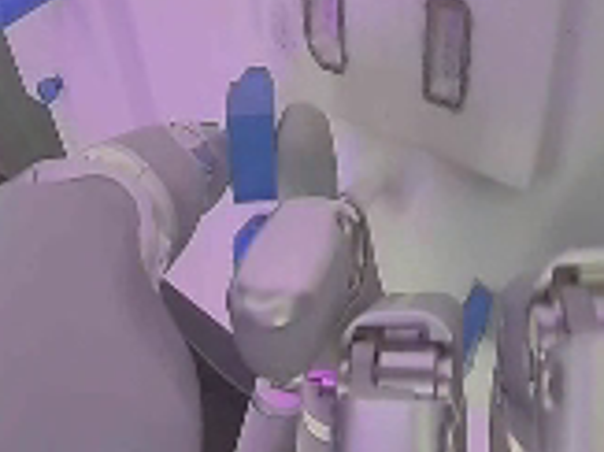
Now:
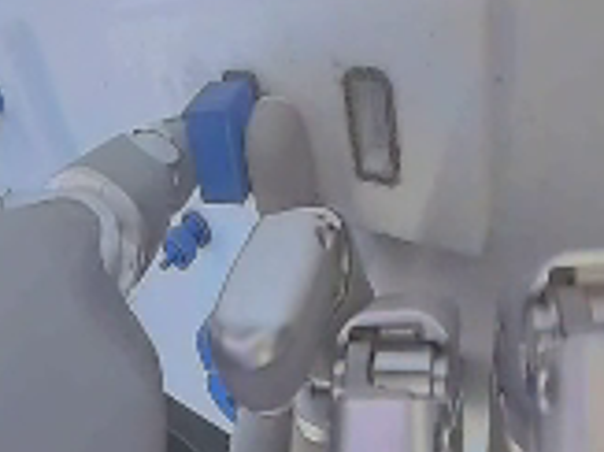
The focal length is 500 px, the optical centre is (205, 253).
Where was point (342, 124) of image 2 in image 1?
[418, 47]
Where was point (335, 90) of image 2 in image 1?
[417, 11]
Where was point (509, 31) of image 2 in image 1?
out of view
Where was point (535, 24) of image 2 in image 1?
out of view
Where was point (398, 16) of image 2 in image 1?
out of view
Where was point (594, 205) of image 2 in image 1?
out of view
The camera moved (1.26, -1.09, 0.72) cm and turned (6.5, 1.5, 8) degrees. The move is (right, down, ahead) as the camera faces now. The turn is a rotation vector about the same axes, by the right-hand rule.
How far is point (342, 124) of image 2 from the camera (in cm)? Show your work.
Match in image 1: (418, 47)
Lens distortion: too large to triangulate
Depth ≈ 11.1 cm
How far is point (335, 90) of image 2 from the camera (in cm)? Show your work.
Match in image 1: (417, 11)
Lens distortion: too large to triangulate
Depth ≈ 10.8 cm
